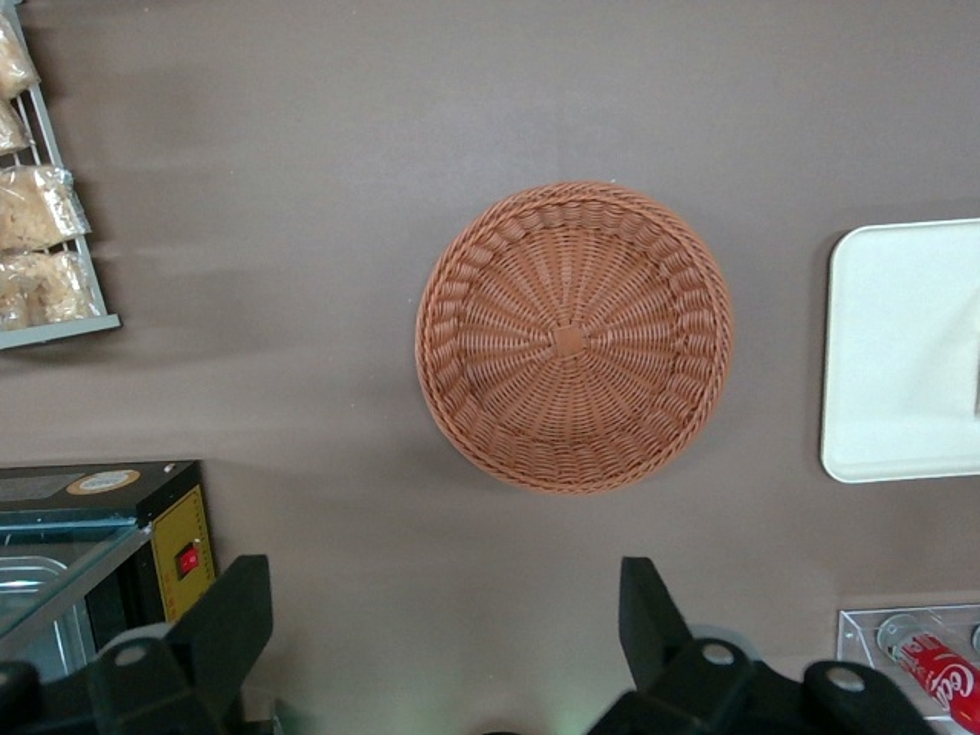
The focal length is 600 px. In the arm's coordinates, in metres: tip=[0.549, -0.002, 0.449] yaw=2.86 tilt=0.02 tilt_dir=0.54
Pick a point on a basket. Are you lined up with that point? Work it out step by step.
Basket: pixel (573, 334)
Going straight down, the gripper lands at: (485, 348)
Gap right in the image ≈ 0.087 m
Gap up in the image ≈ 0.013 m
Image right, in the arm's axes = (cos(yaw), sin(yaw)) = (cos(2.86), sin(2.86)) = (-0.961, 0.278)
Image up, in the arm's axes = (-sin(yaw), cos(yaw)) = (-0.278, -0.961)
Move = gap right · image right + gap up · image up = 0.087 · (-0.961, 0.278) + 0.013 · (-0.278, -0.961) = (-0.087, 0.012) m
New position = tip + move = (0.549, -0.002) + (-0.087, 0.012) = (0.462, 0.010) m
Distance to move = √((-0.087)² + 0.012²) = 0.088 m
Lined up (within 0.02 m)? 0.088 ≥ 0.02, so no
